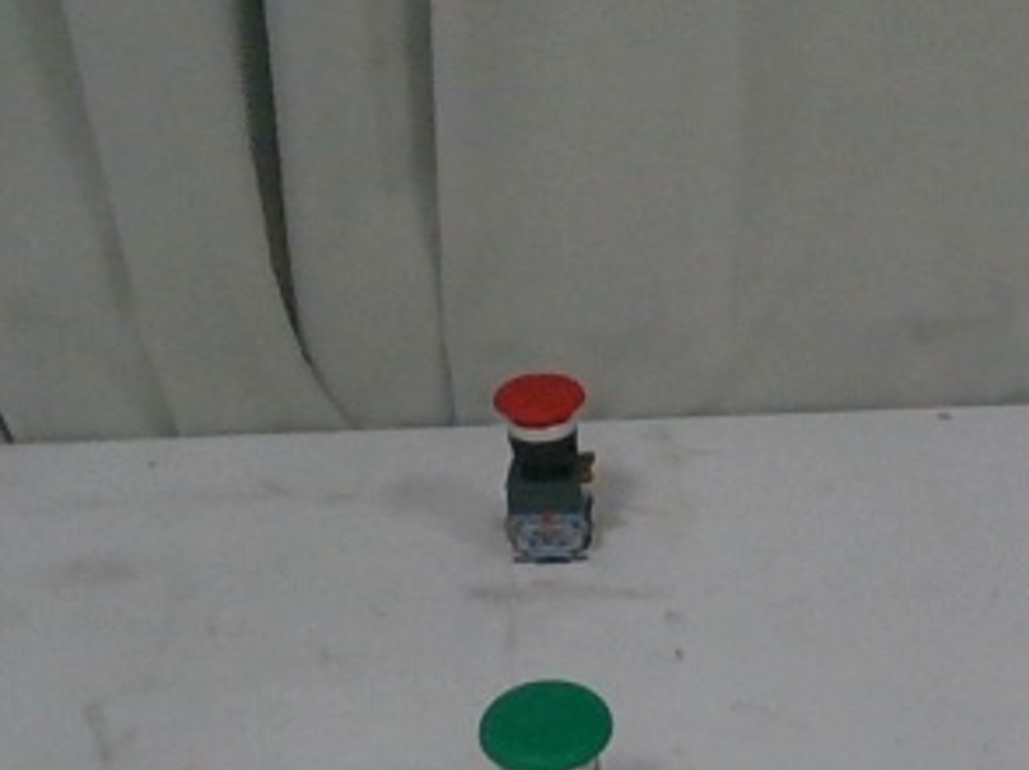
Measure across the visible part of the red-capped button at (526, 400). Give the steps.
Real size ~ 3.6 cm
Edges: (495, 400), (582, 400)
Size in pixels = 582 - 495 = 87 px
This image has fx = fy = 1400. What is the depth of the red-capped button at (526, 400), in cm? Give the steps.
Depth = focal length * real size / size in pixels = 1400 * 3.6 / 87 = 57.9 cm
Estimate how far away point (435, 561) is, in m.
0.607
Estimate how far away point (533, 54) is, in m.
0.587
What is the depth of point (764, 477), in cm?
66.2
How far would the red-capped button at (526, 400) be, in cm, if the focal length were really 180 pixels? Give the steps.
Depth = focal length * real size / size in pixels = 180 * 3.6 / 87 = 7.4 cm
